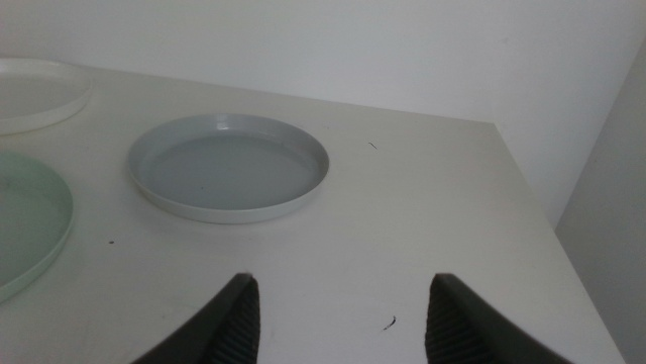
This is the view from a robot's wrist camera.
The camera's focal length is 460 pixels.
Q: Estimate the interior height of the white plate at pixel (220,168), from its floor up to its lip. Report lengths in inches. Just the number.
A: 0.6
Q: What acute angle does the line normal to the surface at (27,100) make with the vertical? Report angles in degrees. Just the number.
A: 1
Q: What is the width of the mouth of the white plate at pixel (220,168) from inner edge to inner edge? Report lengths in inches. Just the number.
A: 6.9
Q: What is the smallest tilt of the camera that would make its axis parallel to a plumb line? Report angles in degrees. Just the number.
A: 58
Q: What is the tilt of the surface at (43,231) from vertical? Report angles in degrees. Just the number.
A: 89
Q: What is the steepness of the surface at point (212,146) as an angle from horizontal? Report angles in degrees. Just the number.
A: 1
